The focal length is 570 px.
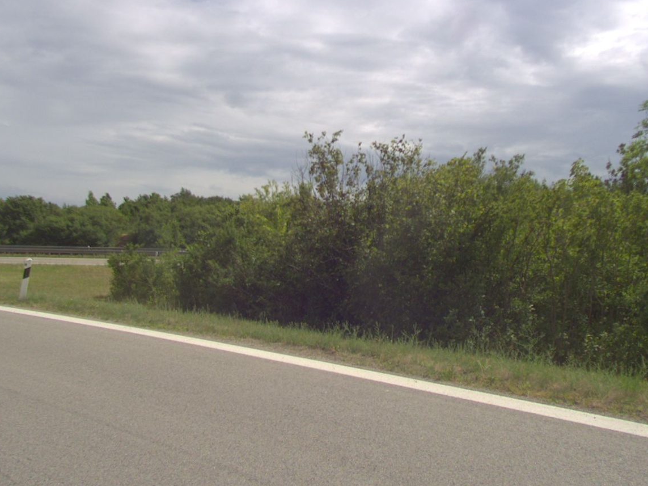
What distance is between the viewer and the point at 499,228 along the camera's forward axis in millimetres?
11663

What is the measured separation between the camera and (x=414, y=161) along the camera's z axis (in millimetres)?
13011

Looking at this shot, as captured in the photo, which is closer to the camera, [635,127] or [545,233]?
[545,233]

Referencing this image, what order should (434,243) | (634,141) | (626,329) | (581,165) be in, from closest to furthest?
(626,329)
(434,243)
(634,141)
(581,165)

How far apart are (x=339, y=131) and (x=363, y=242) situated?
3.35 metres

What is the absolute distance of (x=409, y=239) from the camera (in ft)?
40.0

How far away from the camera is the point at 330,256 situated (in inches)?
545

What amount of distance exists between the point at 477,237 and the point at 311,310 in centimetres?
453

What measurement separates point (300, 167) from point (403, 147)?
270 cm

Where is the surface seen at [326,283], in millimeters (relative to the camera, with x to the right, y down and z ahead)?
(53, 918, 13185)

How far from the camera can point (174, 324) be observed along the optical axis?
1007 cm

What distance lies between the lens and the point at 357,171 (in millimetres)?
13694

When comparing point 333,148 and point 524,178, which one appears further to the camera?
point 333,148

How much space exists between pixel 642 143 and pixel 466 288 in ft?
31.2

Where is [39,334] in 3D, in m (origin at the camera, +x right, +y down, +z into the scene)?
(-4.56, 1.43, 9.05)

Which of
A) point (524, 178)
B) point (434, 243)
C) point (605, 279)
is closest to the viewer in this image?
point (605, 279)

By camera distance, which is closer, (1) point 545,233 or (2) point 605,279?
(2) point 605,279

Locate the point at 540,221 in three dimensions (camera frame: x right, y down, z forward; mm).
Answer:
(4502, -438, 11801)

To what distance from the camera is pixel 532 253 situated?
12.1 metres

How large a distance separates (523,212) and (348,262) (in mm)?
4698

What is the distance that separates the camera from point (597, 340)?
37.4ft

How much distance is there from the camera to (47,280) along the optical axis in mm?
29831

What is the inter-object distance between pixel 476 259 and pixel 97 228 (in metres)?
65.0
